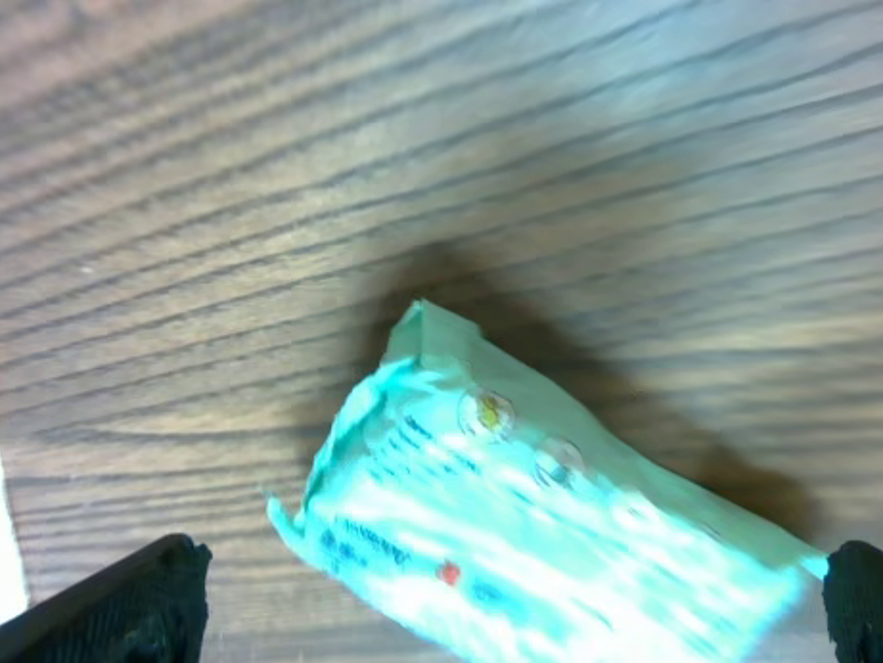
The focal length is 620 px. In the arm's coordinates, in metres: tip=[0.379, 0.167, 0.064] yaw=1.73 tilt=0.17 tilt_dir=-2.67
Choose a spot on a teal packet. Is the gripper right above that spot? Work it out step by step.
Teal packet: at (521, 539)
Spot straight below the gripper: (541, 456)
Offset right in the image ≈ -0.004 m
Offset up in the image ≈ -0.022 m
Image right, in the arm's axes = (cos(yaw), sin(yaw)) = (cos(1.73), sin(1.73)) = (-0.159, 0.987)
Image up, in the arm's axes = (-sin(yaw), cos(yaw)) = (-0.987, -0.159)
Move = offset right × image right + offset up × image up = -0.004 × (-0.159, 0.987) + (-0.022) × (-0.987, -0.159) = (0.022, 0.000) m
Goal = tip + move = (0.379, 0.167) + (0.022, 0.000) = (0.401, 0.167) m
Length of the move = √(0.022² + 0.000²) = 0.022 m
Lined up (within 0.02 m)? 0.022 ≥ 0.02, so no
